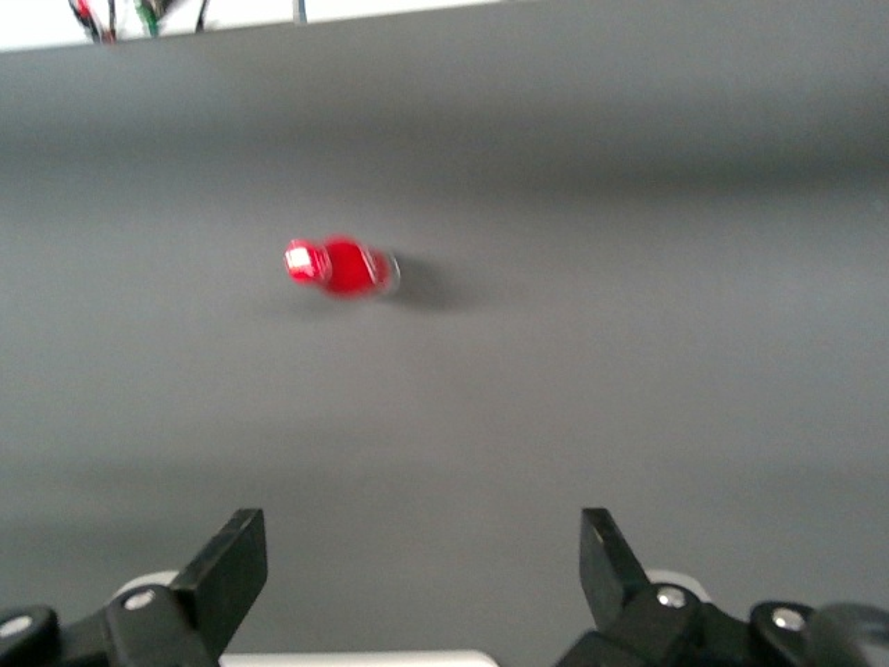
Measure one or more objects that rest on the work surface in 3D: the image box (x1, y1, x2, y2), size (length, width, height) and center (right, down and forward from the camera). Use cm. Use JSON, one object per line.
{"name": "red bottle", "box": [285, 236, 400, 299], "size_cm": [5.0, 4.8, 17.1], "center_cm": [-8.2, -5.6, 48.2]}

